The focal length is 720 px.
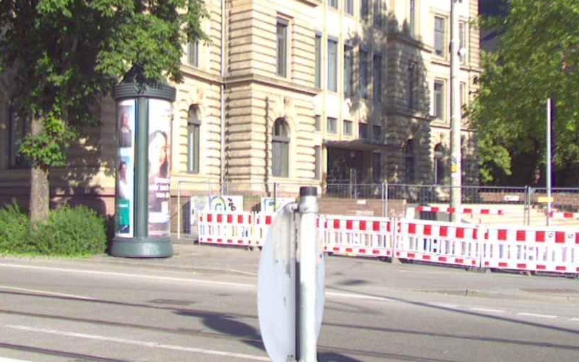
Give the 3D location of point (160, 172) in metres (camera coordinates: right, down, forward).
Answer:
(-3.31, -0.23, 18.06)

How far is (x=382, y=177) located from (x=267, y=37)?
47.4 feet

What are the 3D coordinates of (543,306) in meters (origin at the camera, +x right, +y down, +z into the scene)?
(3.84, 1.87, 11.72)

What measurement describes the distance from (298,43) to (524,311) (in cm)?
2678

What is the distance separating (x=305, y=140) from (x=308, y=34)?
525 centimetres

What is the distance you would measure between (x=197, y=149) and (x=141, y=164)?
574 inches

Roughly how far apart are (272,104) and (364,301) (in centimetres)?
2332

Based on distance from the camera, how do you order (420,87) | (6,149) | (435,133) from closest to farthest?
(6,149) < (420,87) < (435,133)

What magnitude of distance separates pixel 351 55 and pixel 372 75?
2.20 metres

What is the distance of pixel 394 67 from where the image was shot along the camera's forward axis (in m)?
45.3

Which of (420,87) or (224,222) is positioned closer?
(224,222)

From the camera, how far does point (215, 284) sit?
44.5 ft

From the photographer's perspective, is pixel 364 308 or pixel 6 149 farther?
pixel 6 149

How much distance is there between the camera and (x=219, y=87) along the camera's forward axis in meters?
33.4

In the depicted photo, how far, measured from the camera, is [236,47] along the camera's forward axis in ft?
109

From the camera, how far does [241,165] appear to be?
1292 inches

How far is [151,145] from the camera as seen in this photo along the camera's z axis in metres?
17.9

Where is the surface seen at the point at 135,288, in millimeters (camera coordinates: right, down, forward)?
(-2661, 1809, 12129)

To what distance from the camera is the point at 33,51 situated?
18210 mm

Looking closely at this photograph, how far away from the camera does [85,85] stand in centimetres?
1788

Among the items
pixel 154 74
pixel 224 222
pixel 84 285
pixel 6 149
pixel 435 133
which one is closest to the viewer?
pixel 84 285

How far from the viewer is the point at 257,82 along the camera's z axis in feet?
107

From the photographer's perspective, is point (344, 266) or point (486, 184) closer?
point (344, 266)
